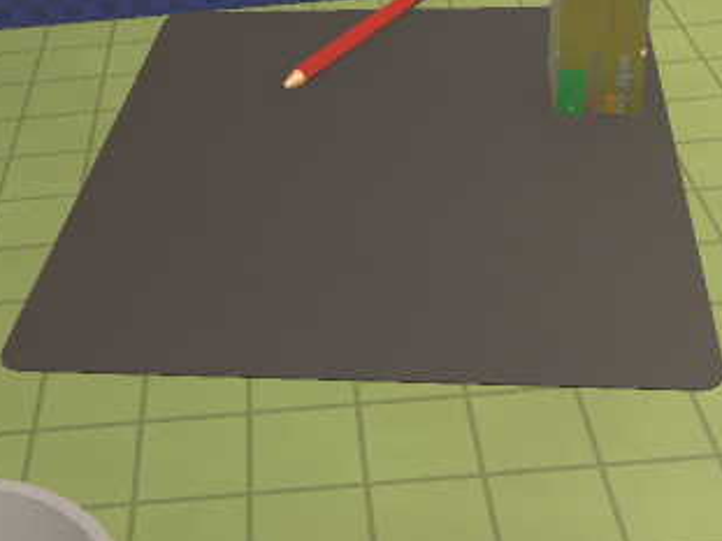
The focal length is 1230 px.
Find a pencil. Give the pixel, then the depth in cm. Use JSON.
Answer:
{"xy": [356, 38], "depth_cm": 61.1}

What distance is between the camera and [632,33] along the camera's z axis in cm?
52.7

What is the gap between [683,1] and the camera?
25.25 inches

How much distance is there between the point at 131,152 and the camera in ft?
1.796

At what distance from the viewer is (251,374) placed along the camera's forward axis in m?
0.424

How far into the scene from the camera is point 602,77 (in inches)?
21.26

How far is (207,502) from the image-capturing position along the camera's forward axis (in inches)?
14.92

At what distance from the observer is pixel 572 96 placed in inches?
21.50
